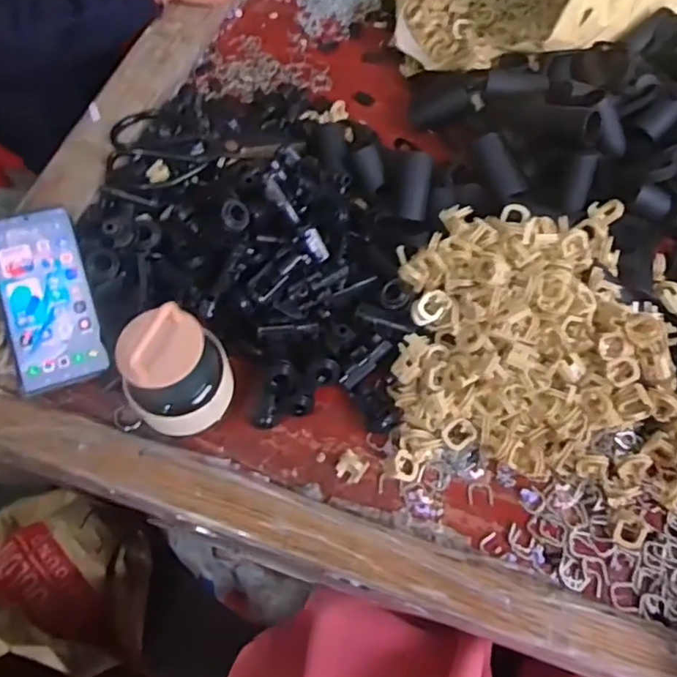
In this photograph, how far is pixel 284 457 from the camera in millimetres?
487

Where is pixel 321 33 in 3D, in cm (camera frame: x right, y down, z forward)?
(-2.1, -37.5, 69.2)

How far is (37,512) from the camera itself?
0.966m

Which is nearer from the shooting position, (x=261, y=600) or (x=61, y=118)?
(x=61, y=118)

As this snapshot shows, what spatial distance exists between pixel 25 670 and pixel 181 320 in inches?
18.29

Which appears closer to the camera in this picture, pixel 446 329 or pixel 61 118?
pixel 446 329

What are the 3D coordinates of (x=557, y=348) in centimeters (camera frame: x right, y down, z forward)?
(17.0, 0.6, 46.5)

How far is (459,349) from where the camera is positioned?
48.9cm

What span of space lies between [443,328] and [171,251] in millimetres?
243

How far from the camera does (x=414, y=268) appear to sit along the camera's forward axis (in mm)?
491

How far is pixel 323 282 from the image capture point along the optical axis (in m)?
0.498

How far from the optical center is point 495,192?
516 millimetres

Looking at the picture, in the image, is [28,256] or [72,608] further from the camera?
[72,608]

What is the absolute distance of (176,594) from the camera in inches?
40.26

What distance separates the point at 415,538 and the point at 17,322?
0.372 m

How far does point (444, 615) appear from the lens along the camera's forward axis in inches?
16.91

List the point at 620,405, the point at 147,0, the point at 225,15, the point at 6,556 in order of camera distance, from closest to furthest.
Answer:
the point at 620,405, the point at 147,0, the point at 225,15, the point at 6,556

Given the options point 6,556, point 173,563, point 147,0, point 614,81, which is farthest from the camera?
point 173,563

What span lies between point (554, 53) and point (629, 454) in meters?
0.388

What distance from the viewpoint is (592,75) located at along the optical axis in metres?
0.573

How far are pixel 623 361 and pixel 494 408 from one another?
0.107m

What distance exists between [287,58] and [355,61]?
0.264 feet

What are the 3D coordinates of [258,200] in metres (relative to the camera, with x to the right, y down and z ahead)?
(-0.072, -0.125, 0.519)
